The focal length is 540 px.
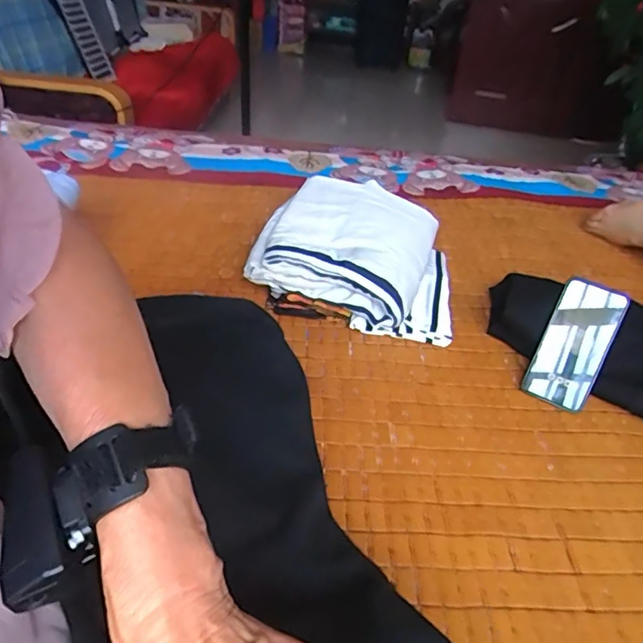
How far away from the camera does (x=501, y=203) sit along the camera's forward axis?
1.082 metres

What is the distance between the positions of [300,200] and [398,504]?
1.619ft

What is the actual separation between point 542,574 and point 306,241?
49.8 cm

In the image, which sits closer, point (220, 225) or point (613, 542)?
point (613, 542)

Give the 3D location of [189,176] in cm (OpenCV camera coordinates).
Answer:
(-28.2, -31.0, 114.9)

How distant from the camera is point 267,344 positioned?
57.2 centimetres

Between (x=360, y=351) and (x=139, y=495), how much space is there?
53.3 cm

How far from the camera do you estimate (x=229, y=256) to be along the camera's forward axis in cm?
90.2

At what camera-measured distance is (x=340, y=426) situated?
0.645 m

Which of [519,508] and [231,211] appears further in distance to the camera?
[231,211]

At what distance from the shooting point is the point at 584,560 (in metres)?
0.546

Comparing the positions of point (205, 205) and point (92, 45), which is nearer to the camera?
point (205, 205)

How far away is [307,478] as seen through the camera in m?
0.490

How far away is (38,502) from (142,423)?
6.3cm

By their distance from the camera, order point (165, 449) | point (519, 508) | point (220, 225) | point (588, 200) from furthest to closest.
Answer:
point (588, 200) > point (220, 225) > point (519, 508) > point (165, 449)

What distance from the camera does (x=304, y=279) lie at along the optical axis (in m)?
0.748

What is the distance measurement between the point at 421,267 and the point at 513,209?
0.378 meters

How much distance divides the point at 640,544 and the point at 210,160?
105.7 centimetres

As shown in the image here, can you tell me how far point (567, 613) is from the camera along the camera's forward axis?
1.642 ft

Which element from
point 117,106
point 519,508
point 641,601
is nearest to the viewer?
point 641,601

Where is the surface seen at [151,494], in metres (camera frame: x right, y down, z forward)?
(-0.077, 0.078, 0.248)

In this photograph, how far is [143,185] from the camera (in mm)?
1090

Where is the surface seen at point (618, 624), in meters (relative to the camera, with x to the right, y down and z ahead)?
(0.271, 0.276, 0.500)
